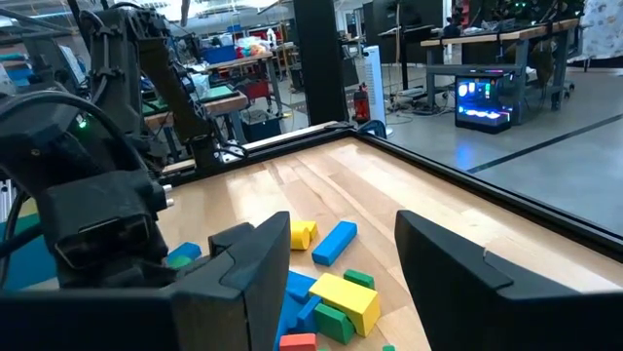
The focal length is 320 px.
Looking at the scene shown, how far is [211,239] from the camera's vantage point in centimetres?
22.1

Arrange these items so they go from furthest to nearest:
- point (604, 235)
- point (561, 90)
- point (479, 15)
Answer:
point (561, 90) > point (479, 15) > point (604, 235)

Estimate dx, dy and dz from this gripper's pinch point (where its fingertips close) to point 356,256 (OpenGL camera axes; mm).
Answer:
(45, -79, -274)

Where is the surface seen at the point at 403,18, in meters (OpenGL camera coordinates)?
(1.135, 1.925, -3.840)

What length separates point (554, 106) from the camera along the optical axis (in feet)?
11.54

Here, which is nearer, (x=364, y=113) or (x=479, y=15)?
(x=479, y=15)

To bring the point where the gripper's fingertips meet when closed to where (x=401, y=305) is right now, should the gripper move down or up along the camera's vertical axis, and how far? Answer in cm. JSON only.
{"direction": "down", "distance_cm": 10.6}

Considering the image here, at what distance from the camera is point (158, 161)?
0.32 meters

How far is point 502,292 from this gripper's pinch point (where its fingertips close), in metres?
0.06

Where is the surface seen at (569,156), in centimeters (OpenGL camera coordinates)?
(199.6, 15.1, -241.1)

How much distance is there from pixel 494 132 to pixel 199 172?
10.628 feet

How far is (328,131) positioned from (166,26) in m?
0.51

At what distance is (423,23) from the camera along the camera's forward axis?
3.80 meters

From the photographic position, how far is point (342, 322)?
0.27 metres

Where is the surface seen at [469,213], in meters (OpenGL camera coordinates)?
(0.215, -0.050, -0.426)

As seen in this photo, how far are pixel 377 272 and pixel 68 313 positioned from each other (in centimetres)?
34.5

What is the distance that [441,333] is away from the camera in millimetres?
76

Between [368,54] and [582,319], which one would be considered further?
[368,54]

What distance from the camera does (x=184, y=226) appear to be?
537mm

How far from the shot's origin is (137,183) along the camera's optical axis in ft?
0.61

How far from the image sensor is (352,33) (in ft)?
13.78

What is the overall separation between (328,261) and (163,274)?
8.15 inches

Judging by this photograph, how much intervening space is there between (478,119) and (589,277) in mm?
3395

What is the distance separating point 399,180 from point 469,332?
1.639 feet

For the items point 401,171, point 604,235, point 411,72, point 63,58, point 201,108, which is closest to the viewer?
point 604,235

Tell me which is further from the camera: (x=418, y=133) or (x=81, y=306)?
(x=418, y=133)

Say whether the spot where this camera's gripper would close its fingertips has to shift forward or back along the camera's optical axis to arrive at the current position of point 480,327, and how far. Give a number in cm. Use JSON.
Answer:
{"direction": "back", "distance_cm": 4.8}
